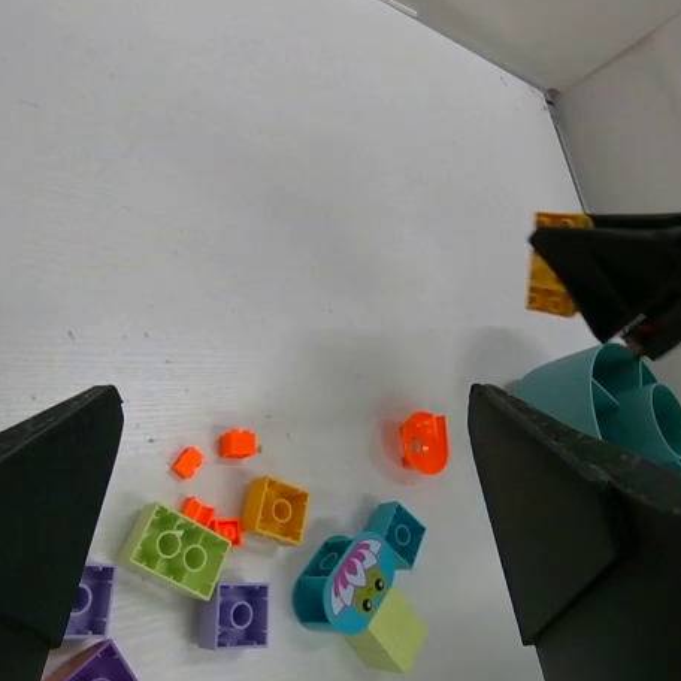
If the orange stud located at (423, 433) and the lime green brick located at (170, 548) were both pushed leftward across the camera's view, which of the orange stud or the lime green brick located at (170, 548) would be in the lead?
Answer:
the lime green brick
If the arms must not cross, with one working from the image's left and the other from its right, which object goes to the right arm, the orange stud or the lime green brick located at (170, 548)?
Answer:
the orange stud
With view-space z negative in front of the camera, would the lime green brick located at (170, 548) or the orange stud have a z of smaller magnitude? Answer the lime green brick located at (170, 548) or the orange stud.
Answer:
the lime green brick
